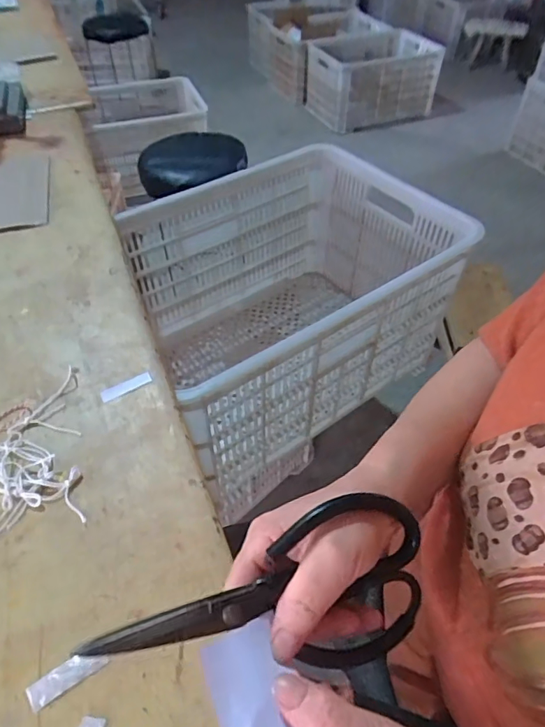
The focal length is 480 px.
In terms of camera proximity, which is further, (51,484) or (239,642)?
(51,484)

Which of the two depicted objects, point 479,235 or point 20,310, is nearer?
point 20,310

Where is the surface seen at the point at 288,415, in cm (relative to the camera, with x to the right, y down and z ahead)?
(2.6, 8.2, 75.8)

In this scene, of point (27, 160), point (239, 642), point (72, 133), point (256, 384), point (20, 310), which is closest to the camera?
point (239, 642)

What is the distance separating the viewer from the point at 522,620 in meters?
0.27

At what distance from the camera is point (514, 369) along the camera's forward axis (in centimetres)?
32.6

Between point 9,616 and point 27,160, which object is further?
point 27,160

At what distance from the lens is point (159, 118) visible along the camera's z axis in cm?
206.4

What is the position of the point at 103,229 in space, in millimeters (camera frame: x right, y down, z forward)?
(-219, -174, 621)

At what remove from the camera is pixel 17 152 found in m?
0.77

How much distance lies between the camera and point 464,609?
0.32m

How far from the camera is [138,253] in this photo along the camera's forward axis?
0.89 meters

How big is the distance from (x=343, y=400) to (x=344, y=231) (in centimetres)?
44.1

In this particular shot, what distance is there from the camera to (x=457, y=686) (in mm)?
315

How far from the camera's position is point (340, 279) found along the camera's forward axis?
117.8cm

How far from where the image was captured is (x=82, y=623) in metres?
0.31

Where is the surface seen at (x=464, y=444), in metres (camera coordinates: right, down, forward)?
(0.139, 0.058, 0.346)

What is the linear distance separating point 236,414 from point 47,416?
29.0 cm

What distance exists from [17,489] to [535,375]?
382mm

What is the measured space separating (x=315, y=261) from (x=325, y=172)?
218 millimetres

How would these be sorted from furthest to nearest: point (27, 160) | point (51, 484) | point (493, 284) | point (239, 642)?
point (493, 284)
point (27, 160)
point (51, 484)
point (239, 642)

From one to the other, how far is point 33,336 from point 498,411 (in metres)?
0.44

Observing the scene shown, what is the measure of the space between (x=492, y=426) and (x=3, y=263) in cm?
55.7
